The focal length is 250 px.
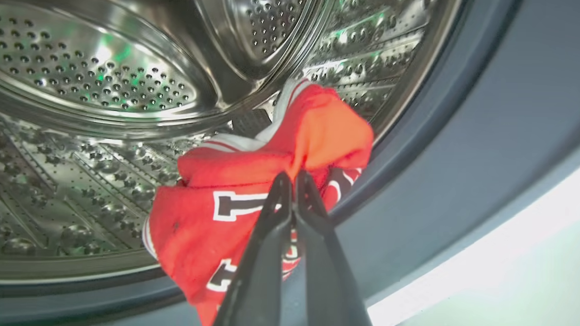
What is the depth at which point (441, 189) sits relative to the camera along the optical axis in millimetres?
155

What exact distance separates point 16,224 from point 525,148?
0.985 feet

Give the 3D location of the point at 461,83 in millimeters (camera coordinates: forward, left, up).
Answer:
(149, -104, 49)

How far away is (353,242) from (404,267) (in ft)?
0.13

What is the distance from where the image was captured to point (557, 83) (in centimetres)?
10.3

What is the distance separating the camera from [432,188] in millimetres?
161

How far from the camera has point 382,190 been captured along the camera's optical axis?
0.19 meters

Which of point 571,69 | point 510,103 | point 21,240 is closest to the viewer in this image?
point 571,69

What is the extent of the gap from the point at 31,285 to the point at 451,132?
263 mm

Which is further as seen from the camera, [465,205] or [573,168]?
[465,205]

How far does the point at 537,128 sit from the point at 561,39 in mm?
39

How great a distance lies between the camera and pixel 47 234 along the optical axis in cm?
17.2

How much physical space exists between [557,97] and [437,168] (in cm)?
6.9

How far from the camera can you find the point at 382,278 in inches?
6.41

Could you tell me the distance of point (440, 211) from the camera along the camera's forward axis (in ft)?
0.50

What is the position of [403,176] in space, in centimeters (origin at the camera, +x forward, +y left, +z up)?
(18.0, -8.1, -1.0)

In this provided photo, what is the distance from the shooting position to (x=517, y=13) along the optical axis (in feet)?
0.38

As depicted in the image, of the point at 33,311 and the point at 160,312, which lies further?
the point at 160,312

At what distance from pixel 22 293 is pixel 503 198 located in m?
0.26

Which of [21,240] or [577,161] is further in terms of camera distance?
[21,240]

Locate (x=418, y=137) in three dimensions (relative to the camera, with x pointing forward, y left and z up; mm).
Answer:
(176, -90, 18)

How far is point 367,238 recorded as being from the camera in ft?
0.60

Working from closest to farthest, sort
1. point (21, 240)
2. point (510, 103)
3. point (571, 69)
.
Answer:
point (571, 69), point (510, 103), point (21, 240)
